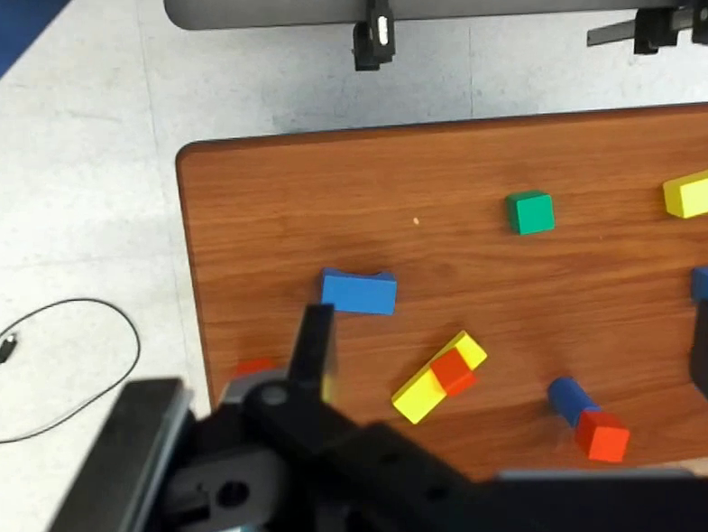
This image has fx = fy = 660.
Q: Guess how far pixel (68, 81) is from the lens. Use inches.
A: About 49.4 inches
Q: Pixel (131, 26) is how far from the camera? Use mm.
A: About 1233 millimetres
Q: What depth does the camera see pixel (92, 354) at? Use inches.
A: About 55.5 inches
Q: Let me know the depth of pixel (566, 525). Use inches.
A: About 3.3 inches
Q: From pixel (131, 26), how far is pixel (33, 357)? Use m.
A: About 0.688 metres
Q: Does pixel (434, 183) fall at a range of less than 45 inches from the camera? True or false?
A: True
